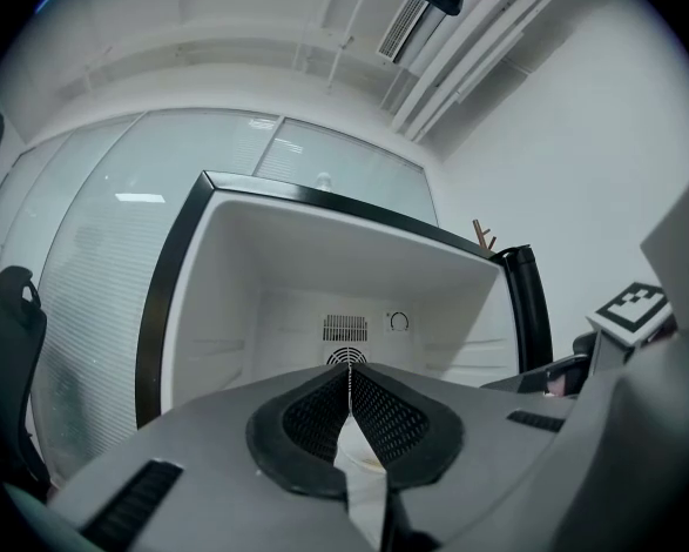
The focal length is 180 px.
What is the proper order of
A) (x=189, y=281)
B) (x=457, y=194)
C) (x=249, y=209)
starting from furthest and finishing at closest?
1. (x=457, y=194)
2. (x=249, y=209)
3. (x=189, y=281)

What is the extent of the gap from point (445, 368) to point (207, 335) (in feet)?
1.177

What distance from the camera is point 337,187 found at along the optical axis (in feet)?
2.730

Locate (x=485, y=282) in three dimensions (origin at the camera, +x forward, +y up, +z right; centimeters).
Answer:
(23.3, -1.0, 22.1)

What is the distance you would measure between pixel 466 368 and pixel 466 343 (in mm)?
42

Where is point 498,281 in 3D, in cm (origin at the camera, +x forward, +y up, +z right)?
(21.8, -0.8, 23.3)

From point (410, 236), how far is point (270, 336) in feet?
0.852

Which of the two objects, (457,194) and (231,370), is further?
(457,194)

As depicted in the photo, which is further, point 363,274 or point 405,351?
point 405,351

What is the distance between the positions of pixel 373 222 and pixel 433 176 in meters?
1.412

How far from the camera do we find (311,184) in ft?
2.576

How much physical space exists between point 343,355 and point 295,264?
0.187 metres

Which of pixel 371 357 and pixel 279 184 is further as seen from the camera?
pixel 371 357

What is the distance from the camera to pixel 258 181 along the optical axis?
0.129m

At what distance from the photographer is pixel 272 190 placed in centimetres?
13.0

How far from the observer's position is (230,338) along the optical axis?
0.560 feet

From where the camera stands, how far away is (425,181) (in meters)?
1.131

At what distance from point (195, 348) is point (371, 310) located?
0.972 feet

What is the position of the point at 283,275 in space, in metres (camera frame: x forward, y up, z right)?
(0.250, 0.001, -0.089)

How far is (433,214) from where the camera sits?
102.8cm

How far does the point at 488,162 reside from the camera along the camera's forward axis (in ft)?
2.920

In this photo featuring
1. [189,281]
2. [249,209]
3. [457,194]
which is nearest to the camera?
[189,281]

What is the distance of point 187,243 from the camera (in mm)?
98
